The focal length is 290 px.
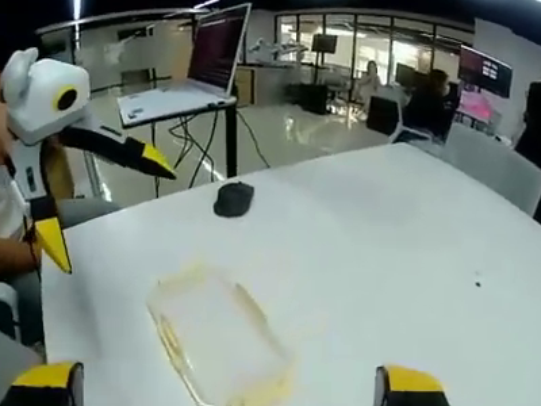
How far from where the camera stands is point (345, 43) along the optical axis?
195.79 inches

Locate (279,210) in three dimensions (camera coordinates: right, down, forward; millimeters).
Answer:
(16, 13, 518)

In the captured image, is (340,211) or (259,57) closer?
(340,211)

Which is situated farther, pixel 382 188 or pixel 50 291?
pixel 382 188

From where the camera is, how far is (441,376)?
0.245 m

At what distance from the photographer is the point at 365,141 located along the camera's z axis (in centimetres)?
368.6

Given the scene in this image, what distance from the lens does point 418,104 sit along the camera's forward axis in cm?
216.3

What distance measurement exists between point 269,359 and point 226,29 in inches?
27.86

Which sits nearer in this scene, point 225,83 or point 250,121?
point 225,83

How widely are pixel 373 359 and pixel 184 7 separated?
653.6 centimetres

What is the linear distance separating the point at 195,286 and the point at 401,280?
296 millimetres

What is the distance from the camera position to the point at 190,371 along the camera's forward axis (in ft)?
0.787

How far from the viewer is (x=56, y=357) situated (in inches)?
8.41

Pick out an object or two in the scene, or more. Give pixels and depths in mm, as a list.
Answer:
- dark mouse [234,196]: 493 mm

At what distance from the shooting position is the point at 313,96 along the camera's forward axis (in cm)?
493.8

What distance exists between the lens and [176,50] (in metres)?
5.198

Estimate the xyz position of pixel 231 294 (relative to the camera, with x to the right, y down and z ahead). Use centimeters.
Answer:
(-4.6, 11.3, 33.8)

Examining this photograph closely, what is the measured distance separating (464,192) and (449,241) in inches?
13.15
